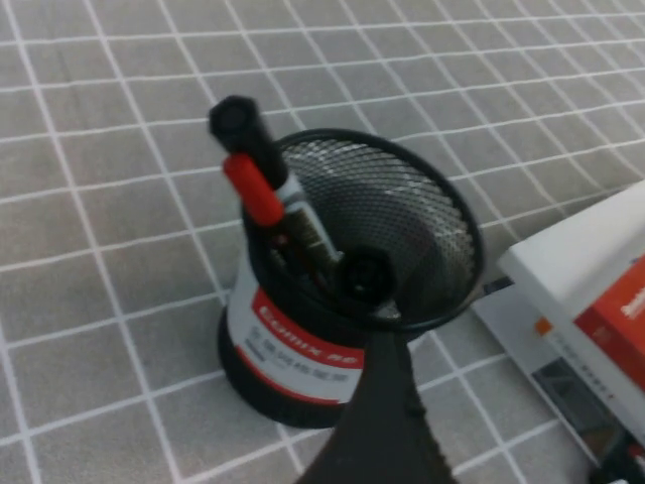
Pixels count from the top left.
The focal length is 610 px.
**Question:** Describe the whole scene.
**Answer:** A black mesh cup with a red and white label stands on a grey surface marked with a grid of white lines, and a few pens or markers are inside it. White and red boxes or packages are partly visible at the right edge. A dark, blurry shape, probably part of the gripper, reaches up from the bottom of the view.

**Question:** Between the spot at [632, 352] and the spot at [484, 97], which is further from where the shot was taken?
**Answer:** spot at [484, 97]

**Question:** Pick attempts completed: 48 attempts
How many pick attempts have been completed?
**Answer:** 48 attempts

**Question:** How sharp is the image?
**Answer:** The image is somewhat soft and blurry.

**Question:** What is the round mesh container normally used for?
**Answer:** Holding pens and stationery

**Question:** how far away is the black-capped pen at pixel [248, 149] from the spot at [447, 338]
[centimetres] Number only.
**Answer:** 18.2

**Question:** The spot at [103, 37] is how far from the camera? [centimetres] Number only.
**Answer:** 40.4

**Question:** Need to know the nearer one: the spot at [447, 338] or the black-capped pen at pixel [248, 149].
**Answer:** black-capped pen at pixel [248, 149]

